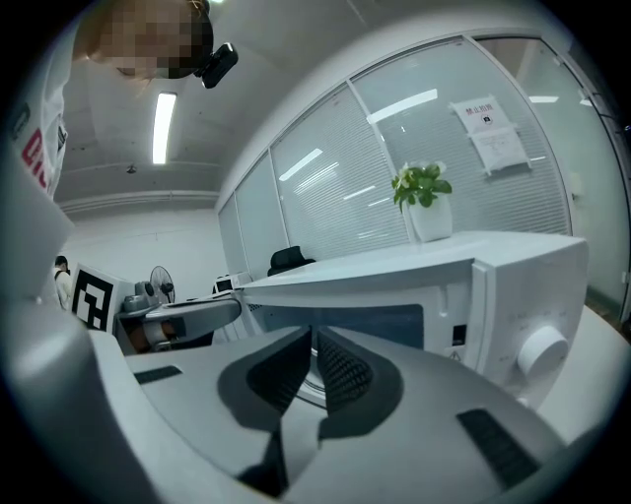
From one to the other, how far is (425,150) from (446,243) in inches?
36.04

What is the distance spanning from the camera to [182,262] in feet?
7.25

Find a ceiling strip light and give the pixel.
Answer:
[165, 127]

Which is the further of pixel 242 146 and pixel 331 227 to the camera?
pixel 242 146

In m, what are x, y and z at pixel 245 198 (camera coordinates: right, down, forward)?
(-1.009, -0.753, 1.898)

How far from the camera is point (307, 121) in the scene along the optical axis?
1129 millimetres

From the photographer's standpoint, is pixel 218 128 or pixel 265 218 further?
pixel 218 128

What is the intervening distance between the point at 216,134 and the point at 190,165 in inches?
29.34

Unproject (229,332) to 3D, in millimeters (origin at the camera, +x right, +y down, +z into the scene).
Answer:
(-165, 150, 232)

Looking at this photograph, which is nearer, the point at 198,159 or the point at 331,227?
the point at 331,227

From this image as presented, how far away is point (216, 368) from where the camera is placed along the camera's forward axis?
4.1 cm

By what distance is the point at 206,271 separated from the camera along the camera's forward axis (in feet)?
8.08

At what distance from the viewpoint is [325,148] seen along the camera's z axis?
1067 millimetres

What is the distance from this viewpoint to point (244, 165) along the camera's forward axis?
5.987ft

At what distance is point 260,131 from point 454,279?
7.445 feet

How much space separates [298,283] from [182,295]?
3.19m

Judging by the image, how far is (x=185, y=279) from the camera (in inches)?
86.11

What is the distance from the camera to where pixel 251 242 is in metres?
1.94
